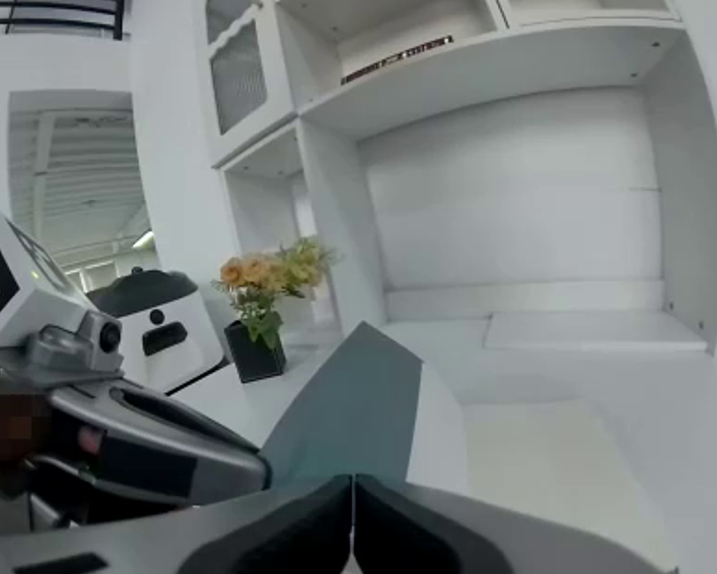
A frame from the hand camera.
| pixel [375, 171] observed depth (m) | 0.752 |
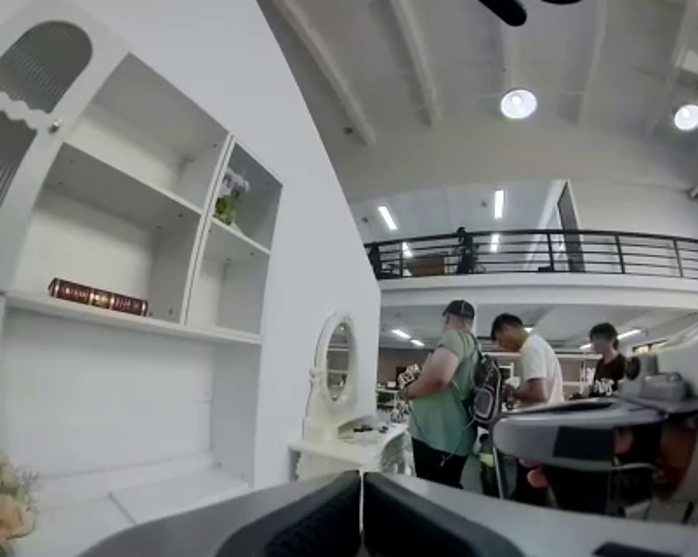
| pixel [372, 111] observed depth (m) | 5.198 |
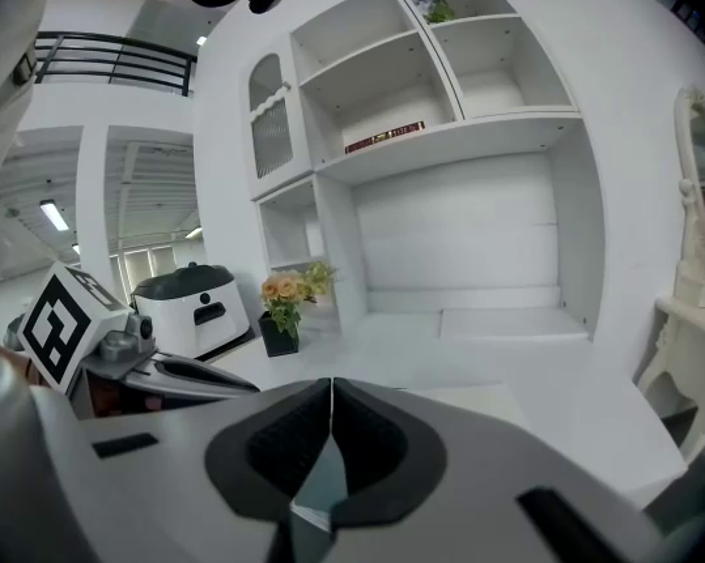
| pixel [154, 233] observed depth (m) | 3.429 |
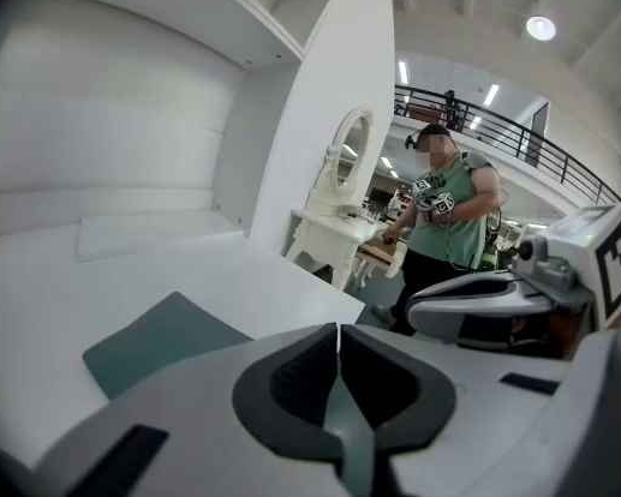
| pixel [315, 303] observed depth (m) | 0.354 |
